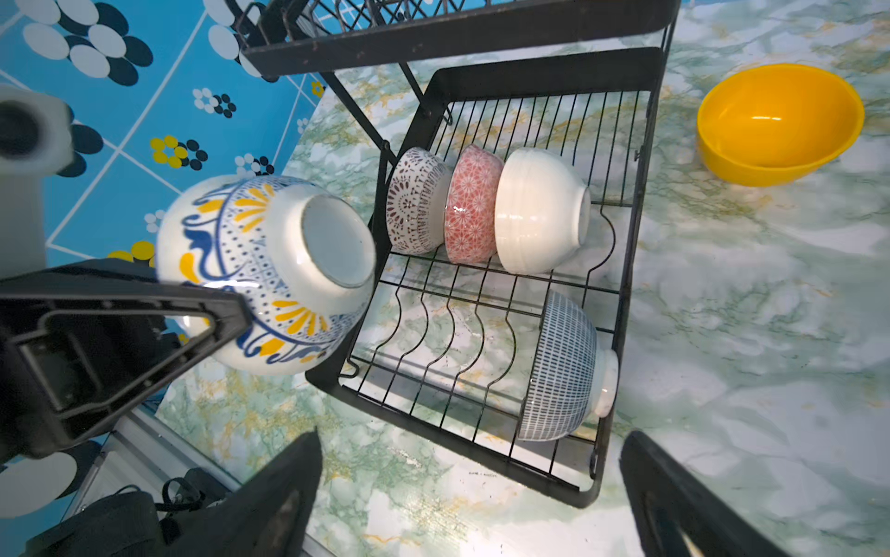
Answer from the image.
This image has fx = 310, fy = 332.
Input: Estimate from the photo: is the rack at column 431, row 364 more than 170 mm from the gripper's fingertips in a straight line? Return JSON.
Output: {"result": true}
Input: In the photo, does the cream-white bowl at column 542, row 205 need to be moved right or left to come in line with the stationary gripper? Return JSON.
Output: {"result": "left"}
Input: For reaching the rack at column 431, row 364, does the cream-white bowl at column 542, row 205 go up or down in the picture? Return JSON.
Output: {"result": "down"}
